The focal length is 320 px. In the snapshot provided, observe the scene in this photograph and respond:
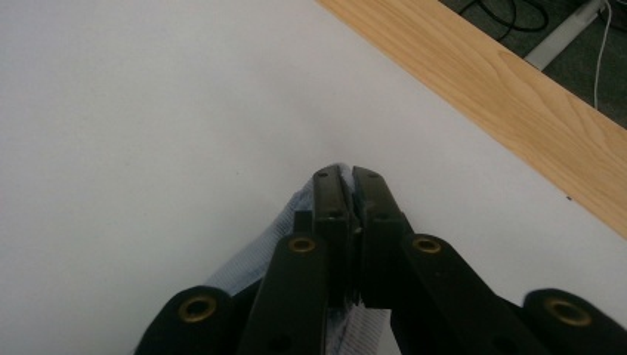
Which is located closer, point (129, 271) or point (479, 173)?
point (129, 271)

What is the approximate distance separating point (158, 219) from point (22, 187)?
6.3cm

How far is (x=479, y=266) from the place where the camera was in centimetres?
14.9

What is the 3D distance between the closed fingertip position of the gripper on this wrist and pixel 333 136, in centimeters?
6.3

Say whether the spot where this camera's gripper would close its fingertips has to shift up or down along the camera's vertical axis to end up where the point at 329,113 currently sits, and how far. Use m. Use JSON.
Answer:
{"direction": "up", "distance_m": 0.041}

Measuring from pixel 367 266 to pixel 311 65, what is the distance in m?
0.139

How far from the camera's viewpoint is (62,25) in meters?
0.182

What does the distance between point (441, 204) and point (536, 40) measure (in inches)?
51.32

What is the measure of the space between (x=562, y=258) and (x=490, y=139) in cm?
6.8

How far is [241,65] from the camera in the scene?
0.183 metres

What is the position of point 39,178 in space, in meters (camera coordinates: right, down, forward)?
(-0.125, 0.001, 0.146)

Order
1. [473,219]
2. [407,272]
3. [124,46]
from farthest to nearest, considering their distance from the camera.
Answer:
1. [124,46]
2. [473,219]
3. [407,272]

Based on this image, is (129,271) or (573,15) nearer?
(129,271)

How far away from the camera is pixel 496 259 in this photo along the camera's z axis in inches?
5.94

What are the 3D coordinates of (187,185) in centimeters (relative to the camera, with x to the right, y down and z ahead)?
(-5.9, 0.4, 15.1)

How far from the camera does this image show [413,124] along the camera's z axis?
0.582 feet

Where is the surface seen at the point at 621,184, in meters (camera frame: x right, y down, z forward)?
(0.192, 0.004, 0.199)

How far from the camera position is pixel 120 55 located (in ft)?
0.583

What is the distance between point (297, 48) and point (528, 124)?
158 millimetres

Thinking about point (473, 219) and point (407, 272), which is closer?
point (407, 272)

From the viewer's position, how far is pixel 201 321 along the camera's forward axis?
0.053 meters

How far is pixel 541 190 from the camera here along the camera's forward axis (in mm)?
169

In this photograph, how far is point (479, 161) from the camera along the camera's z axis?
0.172 metres

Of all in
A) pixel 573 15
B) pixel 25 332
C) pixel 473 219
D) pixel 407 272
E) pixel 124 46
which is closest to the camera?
pixel 407 272

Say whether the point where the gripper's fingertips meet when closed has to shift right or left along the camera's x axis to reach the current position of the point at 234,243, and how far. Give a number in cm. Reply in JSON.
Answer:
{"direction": "left", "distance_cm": 4.4}

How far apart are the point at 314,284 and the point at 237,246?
87mm

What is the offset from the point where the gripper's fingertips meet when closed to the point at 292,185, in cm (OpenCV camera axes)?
(-1.9, -0.2, 4.4)
